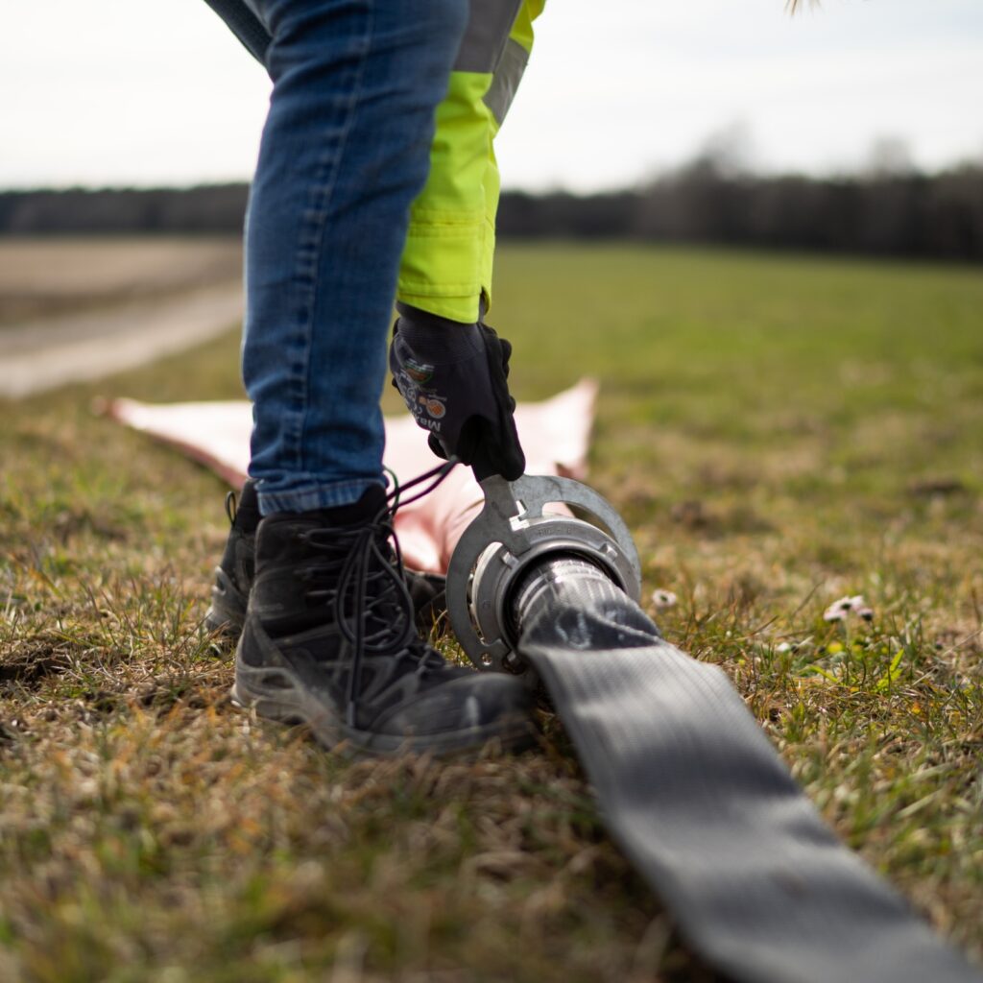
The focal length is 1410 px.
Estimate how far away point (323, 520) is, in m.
1.249
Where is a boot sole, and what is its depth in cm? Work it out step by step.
Position in the image: (354, 740)
Opposite edges: (233, 693), (528, 746)
Span in the image = sqrt((528 - 233)**2 + (746 - 693)**2) = 300 px
Actual span ~ 25.5 cm
Distance from the camera = focal length * actual span / span in the image = 1410 * 25.5 / 300 = 119.8 cm
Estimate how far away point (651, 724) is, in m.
1.105
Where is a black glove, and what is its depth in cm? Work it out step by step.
Position in the image: (458, 392)
Opposite edges: (407, 307), (511, 480)
Span in the image = sqrt((511 - 407)**2 + (480 - 307)**2) = 202 px
Actual span ~ 19.6 cm
Distance from the camera = focal length * actual span / span in the image = 1410 * 19.6 / 202 = 136.8 cm
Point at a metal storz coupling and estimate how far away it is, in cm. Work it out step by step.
Position in the image: (526, 549)
Opposite edges: (451, 626), (599, 494)
Span in the image = sqrt((599 - 451)**2 + (626 - 494)**2) = 198 px
Actual span ~ 19.7 cm
Distance from the camera = focal length * actual span / span in the image = 1410 * 19.7 / 198 = 140.3 cm
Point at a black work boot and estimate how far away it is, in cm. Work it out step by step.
Position in the image: (359, 644)
Opposite edges: (255, 549), (477, 747)
Span in the image = sqrt((477 - 255)**2 + (747 - 549)**2) = 297 px
Actual span ~ 26.2 cm
Distance from the camera = focal length * actual span / span in the image = 1410 * 26.2 / 297 = 124.4 cm
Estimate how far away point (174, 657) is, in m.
1.404
